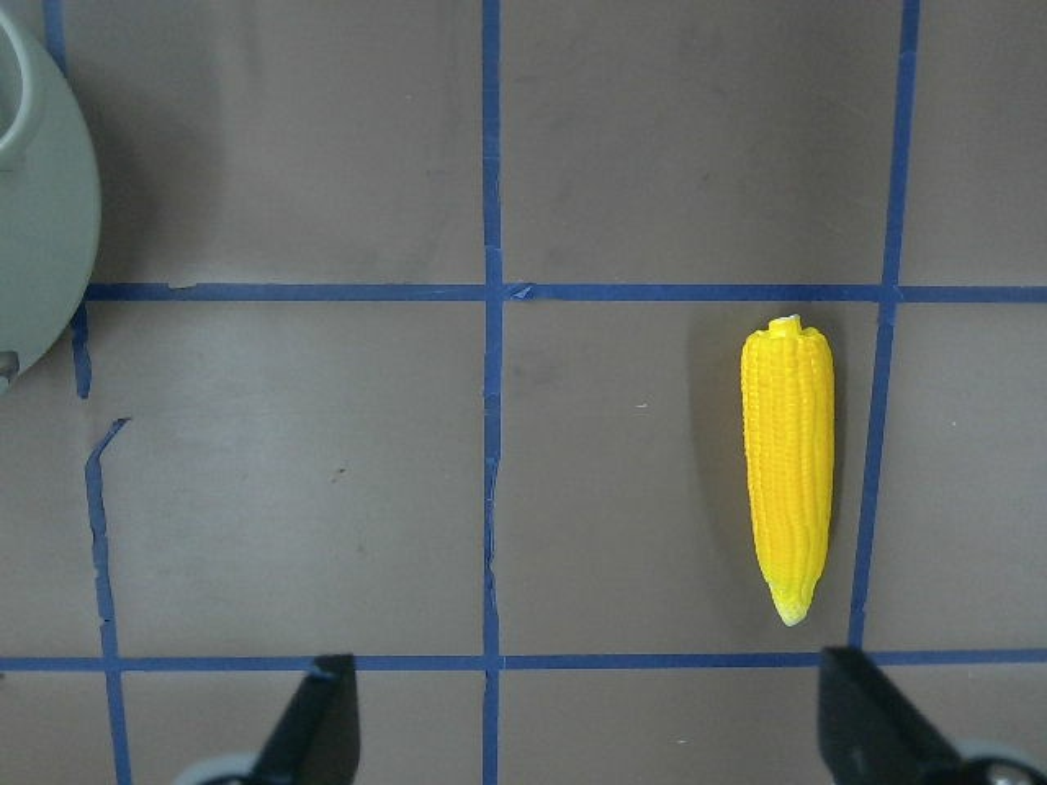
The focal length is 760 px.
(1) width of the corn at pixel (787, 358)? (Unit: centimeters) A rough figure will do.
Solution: Around 5 centimeters, I'd say.
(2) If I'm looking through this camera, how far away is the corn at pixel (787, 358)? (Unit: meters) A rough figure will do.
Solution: 0.41 meters or so.
